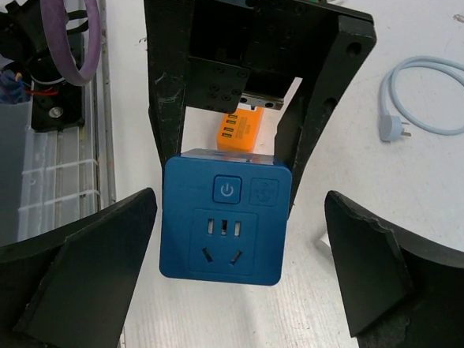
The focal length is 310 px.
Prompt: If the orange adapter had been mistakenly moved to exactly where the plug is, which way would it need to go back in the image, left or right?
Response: left

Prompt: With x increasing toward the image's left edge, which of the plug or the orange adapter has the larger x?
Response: the orange adapter

